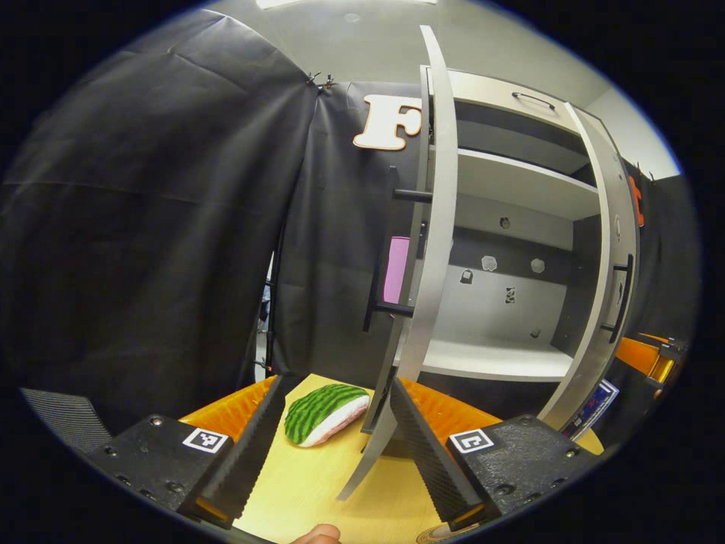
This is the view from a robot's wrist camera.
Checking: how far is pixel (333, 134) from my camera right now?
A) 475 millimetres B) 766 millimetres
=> B)
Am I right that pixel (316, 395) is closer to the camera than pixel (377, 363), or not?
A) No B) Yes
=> B)
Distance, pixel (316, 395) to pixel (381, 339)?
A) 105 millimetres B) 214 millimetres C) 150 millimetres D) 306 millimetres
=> D)
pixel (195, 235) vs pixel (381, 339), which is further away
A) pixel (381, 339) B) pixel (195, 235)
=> A)
